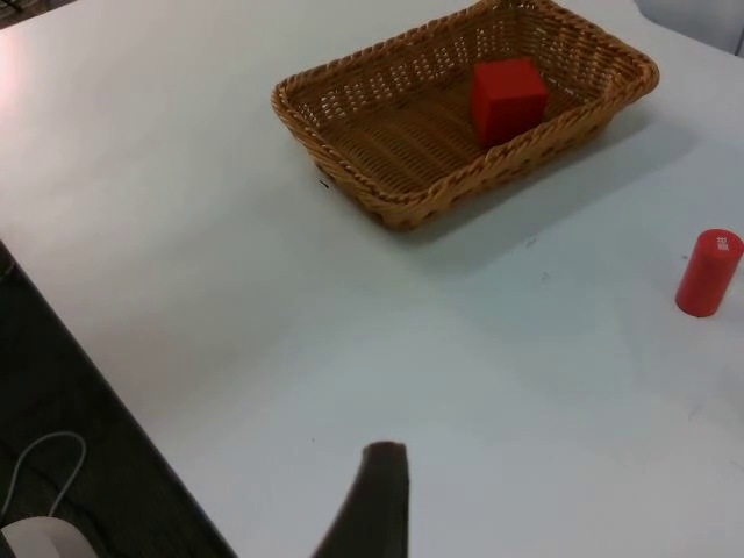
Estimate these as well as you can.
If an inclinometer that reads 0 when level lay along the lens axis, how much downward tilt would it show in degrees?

46°.

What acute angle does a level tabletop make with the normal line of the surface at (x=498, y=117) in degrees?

5°.

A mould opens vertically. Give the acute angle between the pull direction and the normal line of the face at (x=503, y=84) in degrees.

2°.

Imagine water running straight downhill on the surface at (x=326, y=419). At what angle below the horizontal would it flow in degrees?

0°.

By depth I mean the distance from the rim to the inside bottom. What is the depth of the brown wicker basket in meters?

0.053m.

